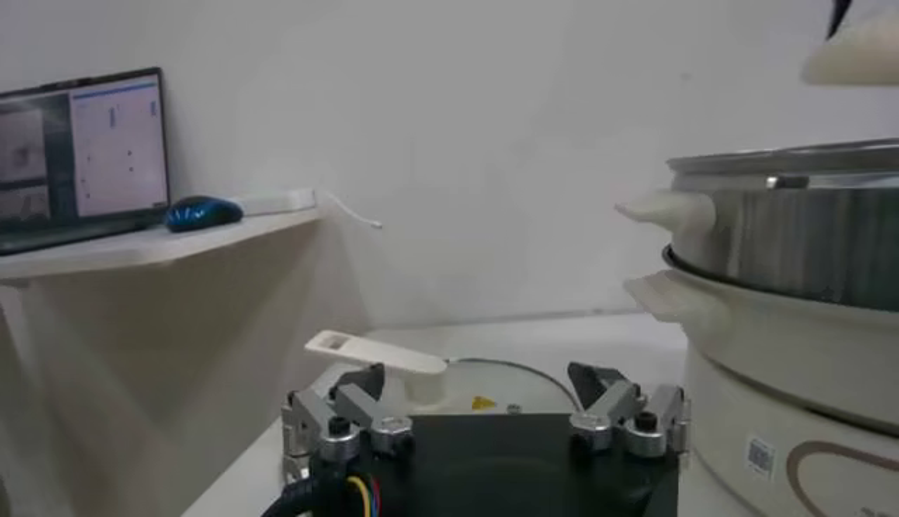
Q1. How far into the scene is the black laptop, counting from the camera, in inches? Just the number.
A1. 34

